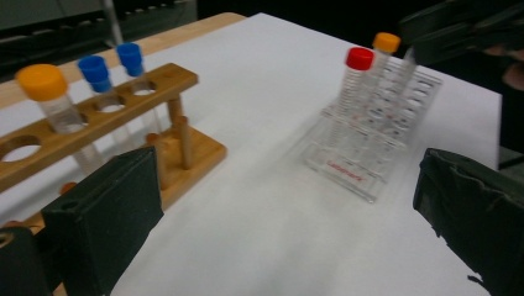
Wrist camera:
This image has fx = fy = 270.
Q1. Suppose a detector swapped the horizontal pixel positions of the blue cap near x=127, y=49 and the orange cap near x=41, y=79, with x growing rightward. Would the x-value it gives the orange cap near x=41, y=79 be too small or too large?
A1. too large

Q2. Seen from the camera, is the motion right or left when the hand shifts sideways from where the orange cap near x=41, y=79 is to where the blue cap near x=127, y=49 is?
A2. right

